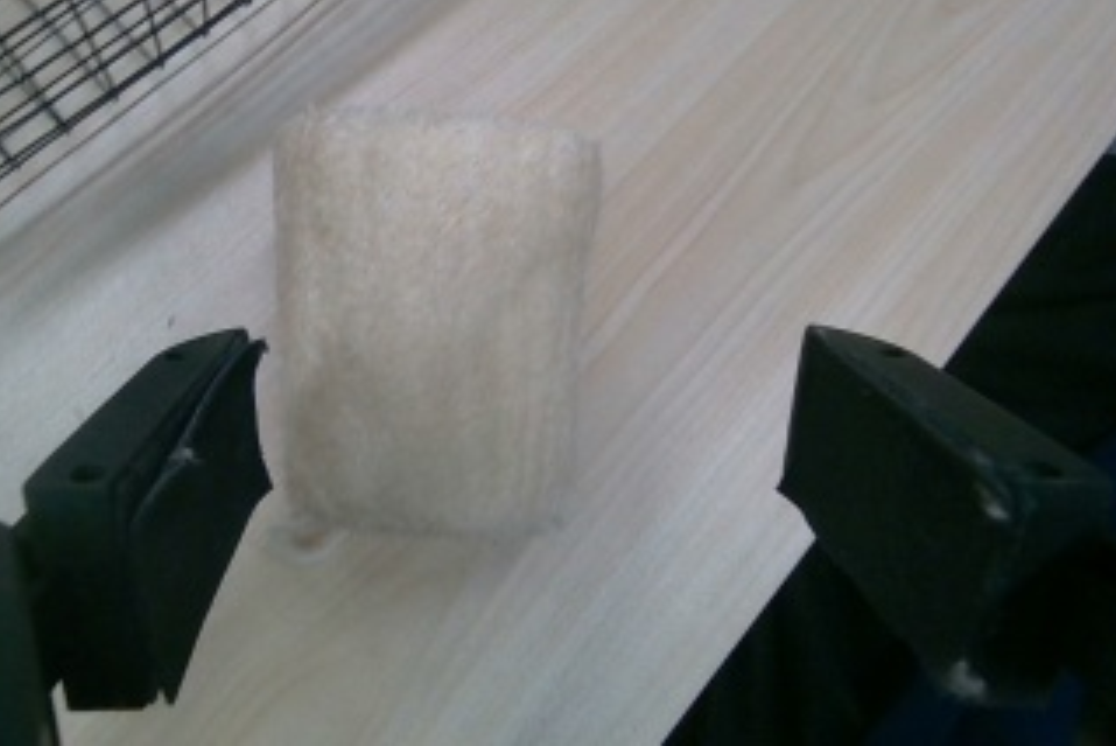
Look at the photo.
the fuzzy cream roll grasp width: 2 inches
